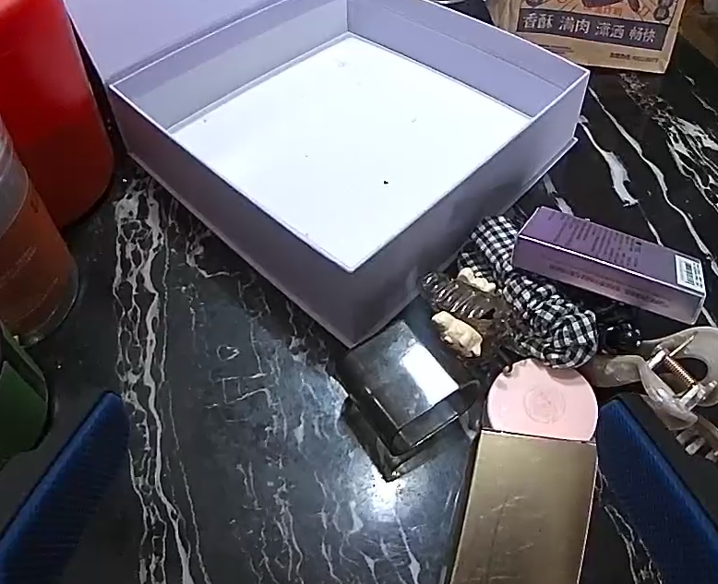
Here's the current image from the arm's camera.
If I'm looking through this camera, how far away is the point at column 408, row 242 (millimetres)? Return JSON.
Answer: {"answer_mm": 253}
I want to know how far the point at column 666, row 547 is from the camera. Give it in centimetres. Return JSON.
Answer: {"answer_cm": 7.8}
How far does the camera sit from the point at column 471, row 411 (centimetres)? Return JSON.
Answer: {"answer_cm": 25.5}
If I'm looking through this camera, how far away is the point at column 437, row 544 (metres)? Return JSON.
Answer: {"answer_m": 0.219}
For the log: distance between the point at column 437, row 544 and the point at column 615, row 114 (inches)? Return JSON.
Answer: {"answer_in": 13.1}
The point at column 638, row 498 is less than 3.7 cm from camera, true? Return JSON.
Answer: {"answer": false}
